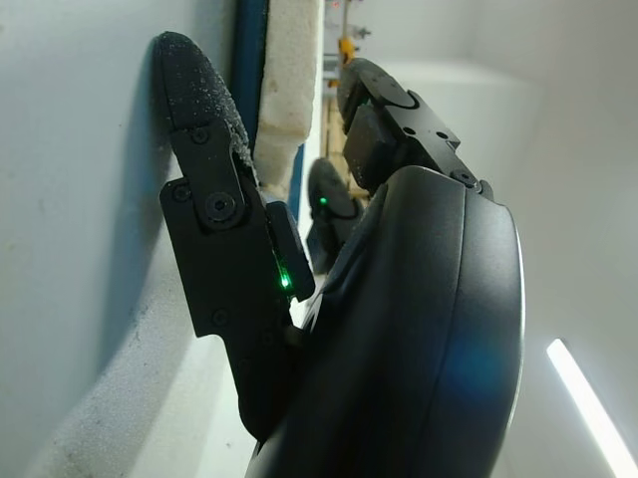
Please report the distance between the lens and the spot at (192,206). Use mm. The spot at (192,206) sits about 74 mm away.
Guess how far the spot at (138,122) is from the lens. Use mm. That's 76 mm.
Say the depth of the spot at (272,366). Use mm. Maybe 70 mm.
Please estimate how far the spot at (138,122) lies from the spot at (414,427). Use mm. Looks like 91 mm.
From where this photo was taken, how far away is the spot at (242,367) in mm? Around 71 mm.
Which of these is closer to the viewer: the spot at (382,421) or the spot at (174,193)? That's the spot at (382,421).
